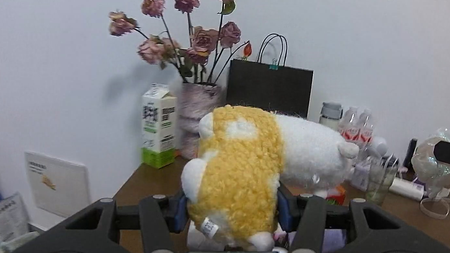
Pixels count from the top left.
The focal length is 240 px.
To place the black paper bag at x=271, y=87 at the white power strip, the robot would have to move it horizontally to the right in the image.
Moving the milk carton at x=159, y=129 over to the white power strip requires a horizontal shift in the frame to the right.
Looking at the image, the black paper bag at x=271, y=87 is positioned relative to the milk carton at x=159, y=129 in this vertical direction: up.
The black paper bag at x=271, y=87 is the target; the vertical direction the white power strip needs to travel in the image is up.
